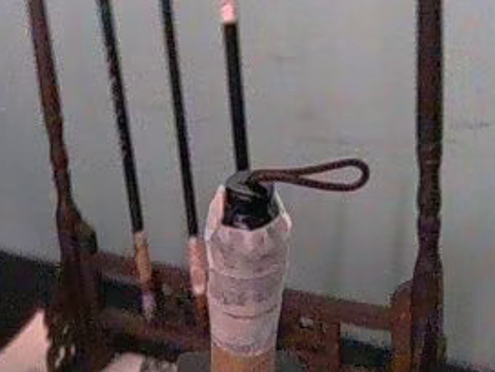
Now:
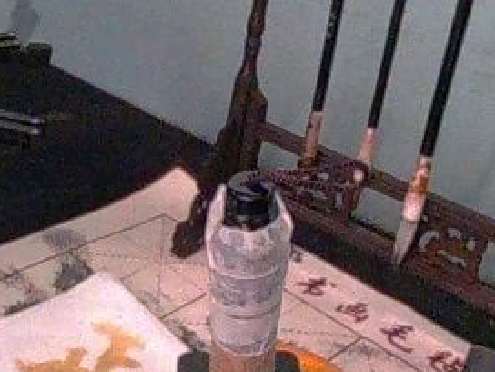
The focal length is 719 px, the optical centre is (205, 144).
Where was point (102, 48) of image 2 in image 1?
out of view
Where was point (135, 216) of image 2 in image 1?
out of view
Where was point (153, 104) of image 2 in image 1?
[14, 243]
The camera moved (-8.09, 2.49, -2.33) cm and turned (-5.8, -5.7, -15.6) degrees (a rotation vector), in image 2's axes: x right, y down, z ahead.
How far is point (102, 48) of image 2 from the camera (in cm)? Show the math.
Match in image 1: out of view, so can't triangulate
Depth by eye ≈ 87.0 cm
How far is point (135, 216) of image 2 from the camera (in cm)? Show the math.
Match in image 1: out of view, so can't triangulate
Depth by eye ≈ 60.9 cm
